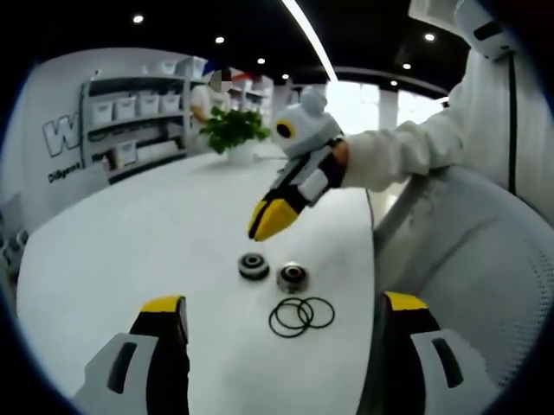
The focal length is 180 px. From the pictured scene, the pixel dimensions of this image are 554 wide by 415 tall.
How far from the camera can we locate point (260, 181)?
619 mm

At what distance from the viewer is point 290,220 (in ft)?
0.64

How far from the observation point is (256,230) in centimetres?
21.3

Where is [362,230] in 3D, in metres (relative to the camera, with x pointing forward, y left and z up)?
(0.346, -0.164, -0.038)

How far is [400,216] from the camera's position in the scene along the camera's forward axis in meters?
0.30

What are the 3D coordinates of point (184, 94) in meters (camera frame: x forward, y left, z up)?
(1.872, 1.302, 1.584)

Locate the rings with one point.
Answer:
[300,316]

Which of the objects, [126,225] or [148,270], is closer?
[148,270]

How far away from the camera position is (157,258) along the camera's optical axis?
0.26m

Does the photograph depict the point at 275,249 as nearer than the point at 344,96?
Yes

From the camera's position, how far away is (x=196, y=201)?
0.47 m

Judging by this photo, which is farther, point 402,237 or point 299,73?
point 299,73

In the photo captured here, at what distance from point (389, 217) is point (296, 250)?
0.651ft

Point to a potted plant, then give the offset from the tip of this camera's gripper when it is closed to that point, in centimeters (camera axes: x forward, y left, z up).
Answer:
[235, 130], offset (65.1, 21.4, 43.1)

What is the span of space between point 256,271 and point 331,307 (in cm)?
10.4

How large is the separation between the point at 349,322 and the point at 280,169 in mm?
685

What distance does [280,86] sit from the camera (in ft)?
13.66

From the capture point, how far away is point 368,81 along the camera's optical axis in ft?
11.45

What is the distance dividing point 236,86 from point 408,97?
13.909 feet
